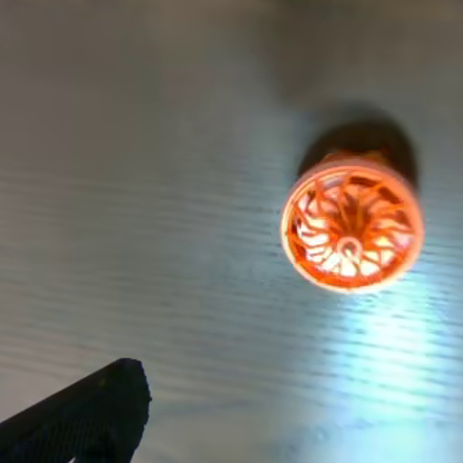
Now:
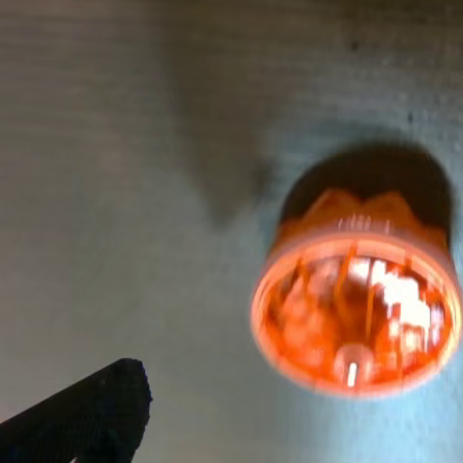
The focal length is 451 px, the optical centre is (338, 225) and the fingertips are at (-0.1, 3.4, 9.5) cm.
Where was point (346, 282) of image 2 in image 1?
[344, 200]
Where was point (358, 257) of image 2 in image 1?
[351, 183]
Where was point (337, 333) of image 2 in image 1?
[338, 233]
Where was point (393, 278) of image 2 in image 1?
[374, 197]
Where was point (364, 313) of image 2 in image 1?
[356, 218]
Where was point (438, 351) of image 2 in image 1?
[408, 252]
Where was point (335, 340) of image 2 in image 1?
[336, 239]
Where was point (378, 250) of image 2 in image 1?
[364, 178]
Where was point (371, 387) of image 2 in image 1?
[359, 279]
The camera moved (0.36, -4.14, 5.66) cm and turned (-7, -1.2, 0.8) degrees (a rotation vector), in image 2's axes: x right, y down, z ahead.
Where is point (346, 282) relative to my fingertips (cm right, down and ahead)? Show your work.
Match in image 1: (344, 200)
Lens distortion: small
With the camera's turn undone = (344, 200) rotated by (7, 1.2, -0.8) degrees = (353, 144)
Parallax in y = 144 - 282 = -138 px
Pixels from centre = 144 - 225 = -81 px
Depth = (focal length * move down - pixels from centre * move ahead) / parallax = (451 * (-4.14) - (-81) * 5.66) / (-138) = (-1867.14 - (-458.46)) / (-138) = -1408.68 / (-138) = 10.2 cm
Right of the camera = (x - centre x) * depth / focal length = (346 - 338) * 10.2 / 451 = 0.2 cm
Down from the camera = (y - centre y) * depth / focal length = (282 - 225) * 10.2 / 451 = 1.3 cm
Offset = (right, down, depth) - fingertips = (0.2, 1.3, 10.2) - (-0.1, 3.4, 9.5) = (0.3, -2.1, 0.7) cm
Would the fingertips close on that exact spot? no
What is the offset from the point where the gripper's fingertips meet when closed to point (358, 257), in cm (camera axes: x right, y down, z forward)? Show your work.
Match in image 1: (351, 183)
Lens distortion: small
With the camera's turn undone = (351, 183) rotated by (7, 1.2, -0.8) degrees = (360, 126)
Parallax in y = 126 - 257 = -131 px
Pixels from centre = 126 - 225 = -99 px
Depth = (focal length * move down - pixels from centre * move ahead) / parallax = (451 * (-4.14) - (-99) * 5.66) / (-131) = (-1867.14 - (-560.34)) / (-131) = -1306.8 / (-131) = 10.0 cm
Right of the camera = (x - centre x) * depth / focal length = (358 - 338) * 10.0 / 451 = 0.4 cm
Down from the camera = (y - centre y) * depth / focal length = (257 - 225) * 10.0 / 451 = 0.7 cm
Offset = (right, down, depth) - fingertips = (0.4, 0.7, 10.0) - (-0.1, 3.4, 9.5) = (0.5, -2.7, 0.5) cm
Would the fingertips close on that exact spot? no
